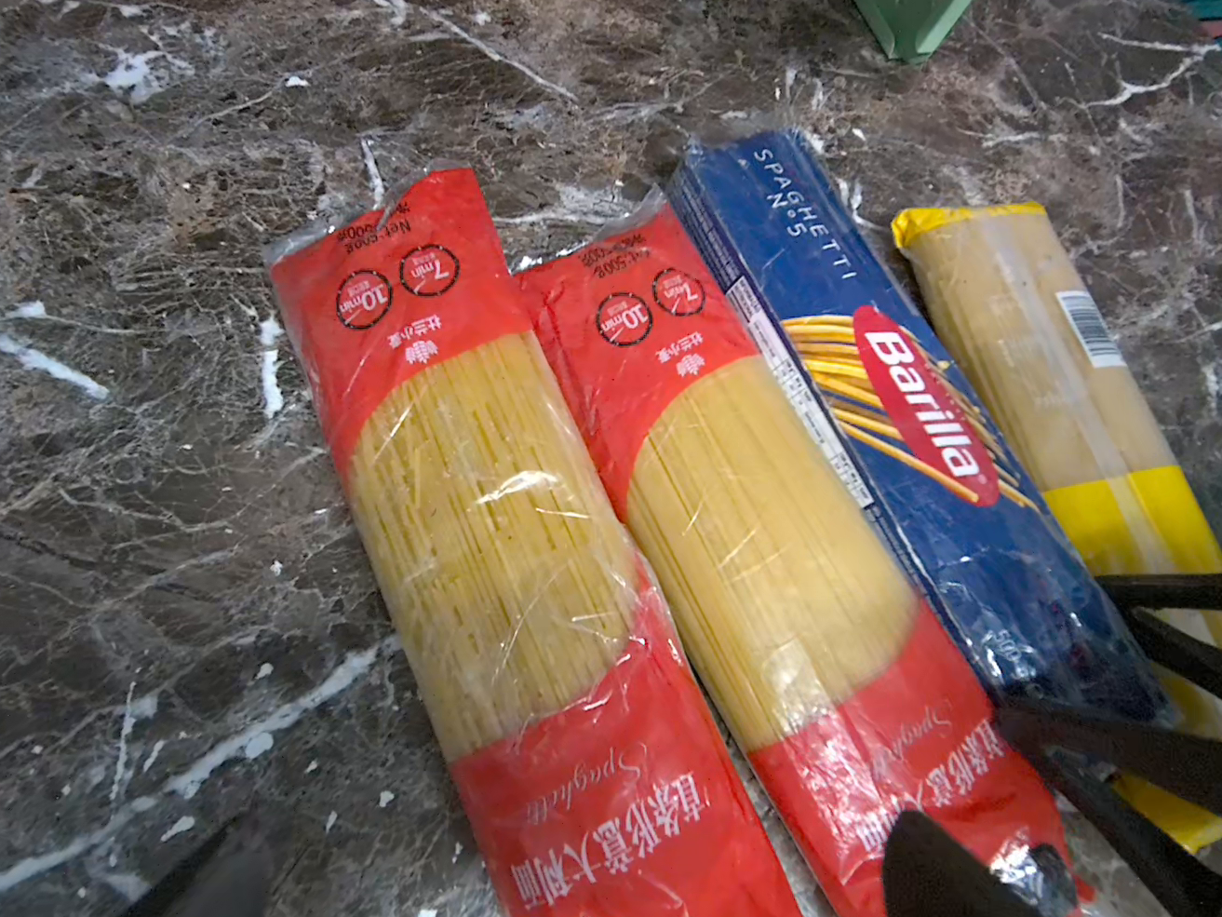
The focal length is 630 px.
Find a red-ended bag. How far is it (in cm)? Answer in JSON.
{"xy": [499, 528], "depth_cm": 19.7}
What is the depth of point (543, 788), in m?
0.174
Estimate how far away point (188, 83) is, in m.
0.270
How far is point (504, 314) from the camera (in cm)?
21.8
